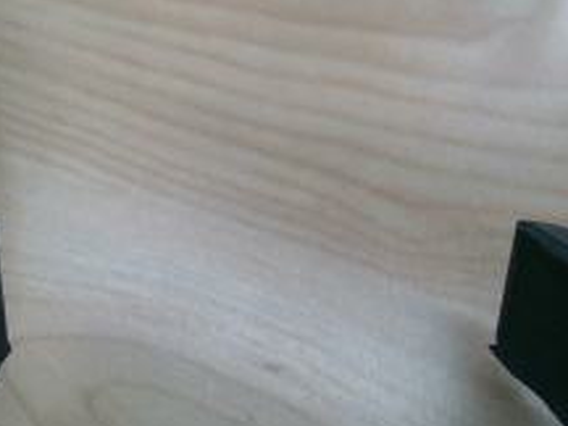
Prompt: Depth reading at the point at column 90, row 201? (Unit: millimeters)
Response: 130 mm.

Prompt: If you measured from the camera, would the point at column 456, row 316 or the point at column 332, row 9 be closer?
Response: The point at column 456, row 316.

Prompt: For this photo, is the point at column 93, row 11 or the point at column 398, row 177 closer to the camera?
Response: The point at column 398, row 177.

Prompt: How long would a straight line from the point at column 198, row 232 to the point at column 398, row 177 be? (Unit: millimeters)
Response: 46 mm.

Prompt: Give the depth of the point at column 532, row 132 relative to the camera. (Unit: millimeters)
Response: 138 mm.

